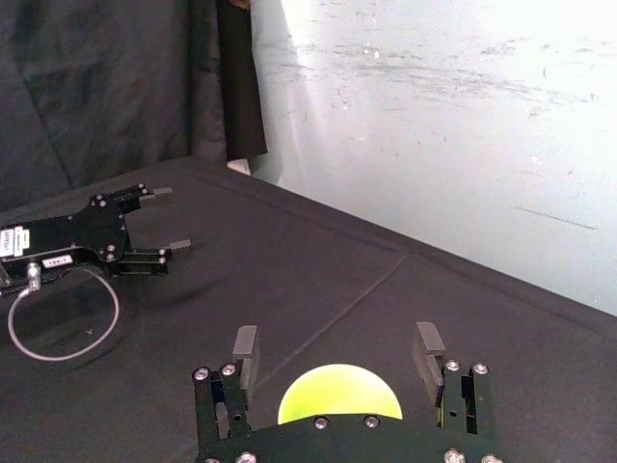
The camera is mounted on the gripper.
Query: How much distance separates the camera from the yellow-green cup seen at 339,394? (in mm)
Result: Approx. 219 millimetres
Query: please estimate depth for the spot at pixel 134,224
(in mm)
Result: Approx. 577 millimetres
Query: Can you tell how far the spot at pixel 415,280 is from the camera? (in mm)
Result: Approx. 429 millimetres
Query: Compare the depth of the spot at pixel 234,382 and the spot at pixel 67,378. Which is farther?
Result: The spot at pixel 67,378
